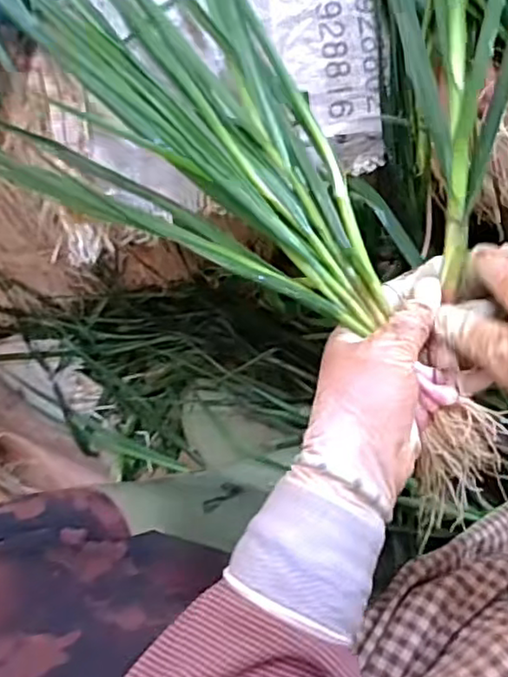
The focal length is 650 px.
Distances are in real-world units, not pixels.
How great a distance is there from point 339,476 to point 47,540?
0.149 metres

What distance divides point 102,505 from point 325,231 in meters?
0.197

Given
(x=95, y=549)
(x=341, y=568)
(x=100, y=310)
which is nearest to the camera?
(x=341, y=568)

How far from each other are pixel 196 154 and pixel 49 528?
0.685 ft

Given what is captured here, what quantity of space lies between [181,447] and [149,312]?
0.140 meters

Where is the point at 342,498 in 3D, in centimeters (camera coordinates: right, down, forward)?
(4.1, 7.2, 29.9)

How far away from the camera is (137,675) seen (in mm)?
309

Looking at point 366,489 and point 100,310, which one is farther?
point 100,310

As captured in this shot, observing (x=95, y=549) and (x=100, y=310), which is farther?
(x=100, y=310)

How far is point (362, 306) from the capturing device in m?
0.342

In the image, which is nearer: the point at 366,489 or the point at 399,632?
the point at 366,489

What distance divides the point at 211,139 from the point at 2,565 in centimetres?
23.7

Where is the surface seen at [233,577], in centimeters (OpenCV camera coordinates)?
(-0.7, 10.8, 31.2)

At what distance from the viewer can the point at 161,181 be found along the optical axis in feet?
1.454

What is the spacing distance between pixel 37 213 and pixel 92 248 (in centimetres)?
8.7

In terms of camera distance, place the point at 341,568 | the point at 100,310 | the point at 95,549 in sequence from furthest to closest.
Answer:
the point at 100,310 → the point at 95,549 → the point at 341,568

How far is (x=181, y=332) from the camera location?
2.144 feet

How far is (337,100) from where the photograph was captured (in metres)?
0.432

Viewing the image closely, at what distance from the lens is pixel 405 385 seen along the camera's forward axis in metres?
0.314

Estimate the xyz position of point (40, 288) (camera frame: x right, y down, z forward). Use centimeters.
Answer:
(-19.9, -5.1, 65.7)

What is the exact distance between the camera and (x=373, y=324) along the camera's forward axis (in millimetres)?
341

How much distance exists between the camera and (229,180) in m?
0.361

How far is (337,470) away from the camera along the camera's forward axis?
30.0 cm
